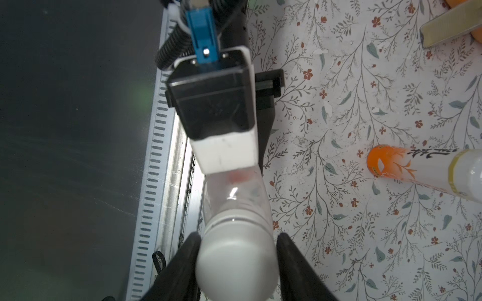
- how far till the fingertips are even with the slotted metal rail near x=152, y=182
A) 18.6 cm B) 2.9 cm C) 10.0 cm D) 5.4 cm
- A) 18.6 cm
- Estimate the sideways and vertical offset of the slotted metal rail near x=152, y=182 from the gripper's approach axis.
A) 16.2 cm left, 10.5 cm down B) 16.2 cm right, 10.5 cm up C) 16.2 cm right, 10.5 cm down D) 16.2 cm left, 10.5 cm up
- A) 16.2 cm left, 10.5 cm down
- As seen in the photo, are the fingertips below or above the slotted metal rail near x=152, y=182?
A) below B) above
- A) below
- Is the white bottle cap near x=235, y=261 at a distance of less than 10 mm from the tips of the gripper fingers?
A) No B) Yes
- A) No
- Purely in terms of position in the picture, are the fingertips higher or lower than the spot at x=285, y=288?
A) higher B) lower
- A) higher
